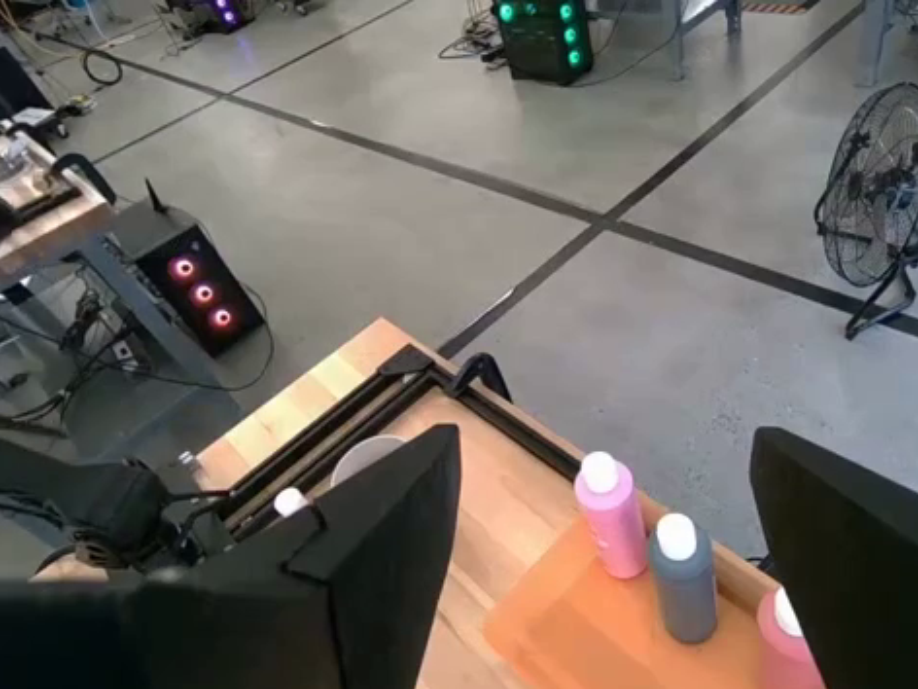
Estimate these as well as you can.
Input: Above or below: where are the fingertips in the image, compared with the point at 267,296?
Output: Below.
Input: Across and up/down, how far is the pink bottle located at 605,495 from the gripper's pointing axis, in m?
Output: 0.032 m to the right, 0.241 m down.
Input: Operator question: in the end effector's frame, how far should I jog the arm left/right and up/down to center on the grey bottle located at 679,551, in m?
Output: 0.081 m to the right, 0.246 m down.
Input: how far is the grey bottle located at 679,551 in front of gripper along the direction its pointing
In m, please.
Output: About 0.282 m.
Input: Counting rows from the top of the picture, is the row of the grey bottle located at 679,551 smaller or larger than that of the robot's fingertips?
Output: Larger.
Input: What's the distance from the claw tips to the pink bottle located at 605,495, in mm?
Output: About 423 mm.
